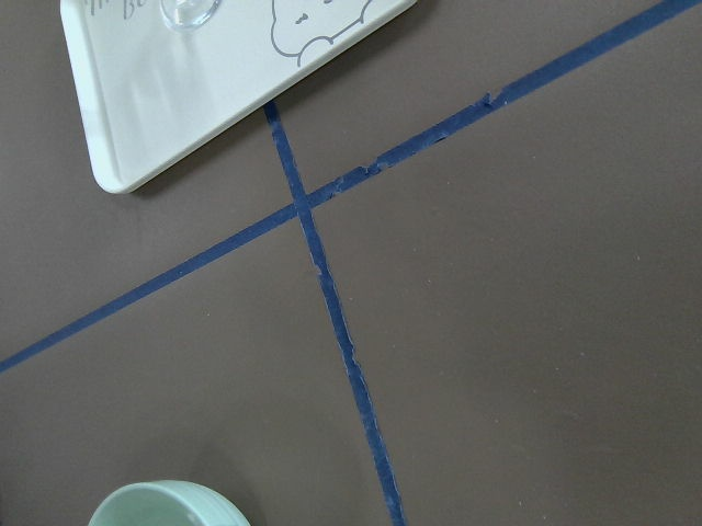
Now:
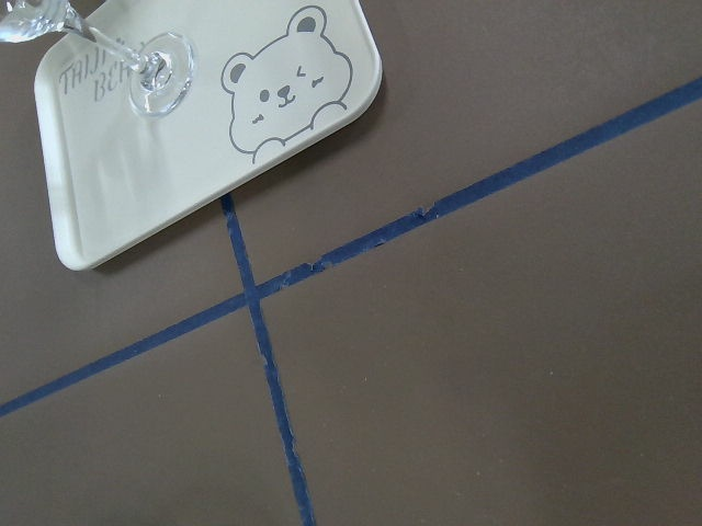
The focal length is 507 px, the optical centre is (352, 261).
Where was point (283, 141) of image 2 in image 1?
[330, 40]
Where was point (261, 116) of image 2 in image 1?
[305, 15]
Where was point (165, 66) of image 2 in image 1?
out of view
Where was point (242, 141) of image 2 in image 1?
[286, 44]
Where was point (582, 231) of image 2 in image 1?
[673, 104]
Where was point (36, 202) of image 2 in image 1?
[69, 130]
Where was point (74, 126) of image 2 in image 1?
[103, 48]
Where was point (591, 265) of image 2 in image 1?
[684, 140]
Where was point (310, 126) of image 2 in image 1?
[360, 20]
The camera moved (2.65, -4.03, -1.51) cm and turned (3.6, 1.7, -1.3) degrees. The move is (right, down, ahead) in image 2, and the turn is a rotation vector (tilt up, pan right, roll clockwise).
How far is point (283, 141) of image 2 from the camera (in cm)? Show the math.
Match in image 1: (330, 40)
Lens distortion: small
Without the rotation = (330, 40) rotated by (-3.6, -1.7, 1.3) degrees = (320, 76)
Parallax in y = 76 - 141 = -65 px
Pixels from centre = 76 - 261 = -185 px
Depth = (focal length × move down - pixels from centre × move ahead) / parallax = (507 × (-4.03) - (-185) × (-1.51)) / (-65) = (-2043.21 - 279.35) / (-65) = -2322.56 / (-65) = 35.7 cm
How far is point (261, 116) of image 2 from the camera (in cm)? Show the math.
Match in image 1: (305, 15)
Lens distortion: small
Without the rotation = (305, 15) rotated by (-3.6, -1.7, 1.3) degrees = (296, 51)
Parallax in y = 51 - 116 = -65 px
Pixels from centre = 51 - 261 = -210 px
Depth = (focal length × move down - pixels from centre × move ahead) / parallax = (507 × (-4.03) - (-210) × (-1.51)) / (-65) = (-2043.21 - 317.1) / (-65) = -2360.31 / (-65) = 36.3 cm
